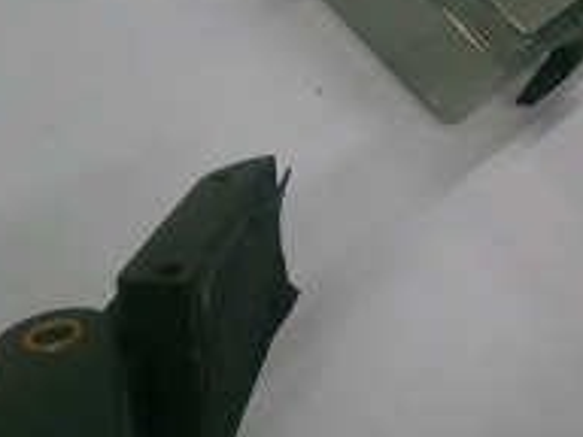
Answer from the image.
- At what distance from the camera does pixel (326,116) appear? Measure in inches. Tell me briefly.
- The camera is separated from pixel (326,116) by 6.6 inches.
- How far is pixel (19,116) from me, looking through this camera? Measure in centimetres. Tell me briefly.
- The range from the camera to pixel (19,116) is 15.2 centimetres.
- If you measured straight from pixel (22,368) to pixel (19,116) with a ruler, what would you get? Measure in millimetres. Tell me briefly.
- distance from pixel (22,368) to pixel (19,116) is roughly 99 millimetres
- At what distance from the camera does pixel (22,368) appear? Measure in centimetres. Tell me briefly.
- Relative to the camera, pixel (22,368) sits at a depth of 6.6 centimetres.
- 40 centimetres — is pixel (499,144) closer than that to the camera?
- yes
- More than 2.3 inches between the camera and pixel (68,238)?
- yes
